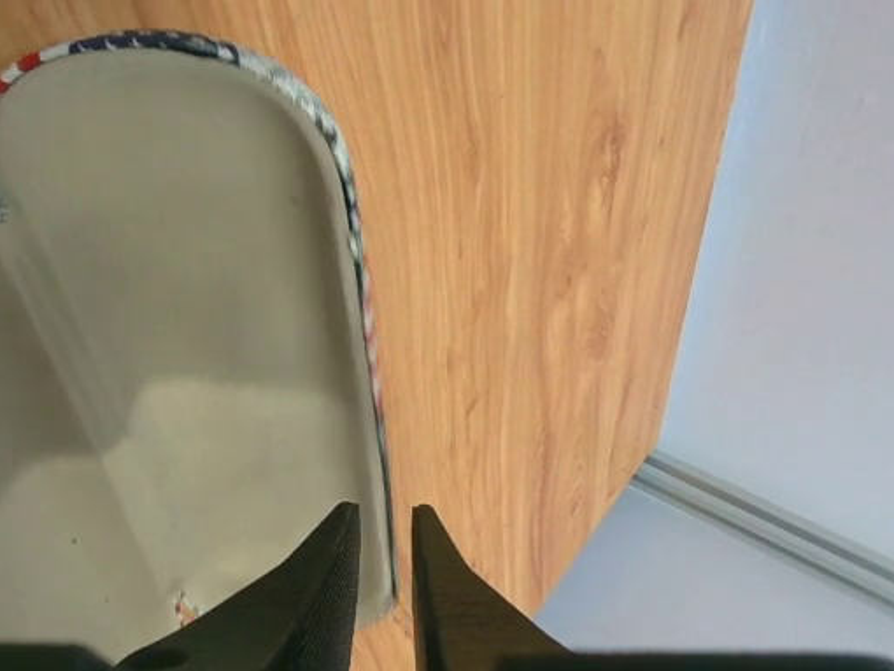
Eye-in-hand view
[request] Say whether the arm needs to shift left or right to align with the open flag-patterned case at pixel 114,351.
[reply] From what I can see, left.
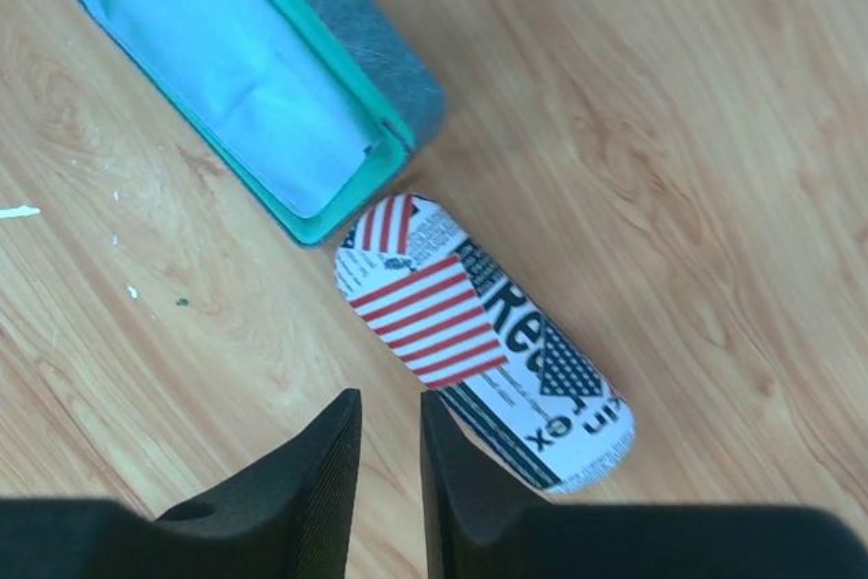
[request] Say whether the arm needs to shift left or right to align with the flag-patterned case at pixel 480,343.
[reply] From what I can see, right.
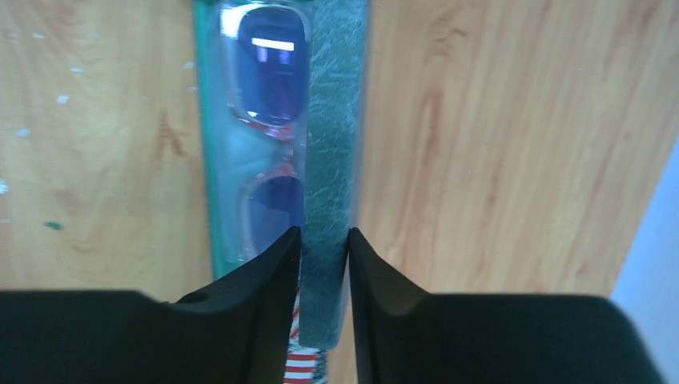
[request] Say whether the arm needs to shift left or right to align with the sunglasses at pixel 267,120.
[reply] From what I can see, left.
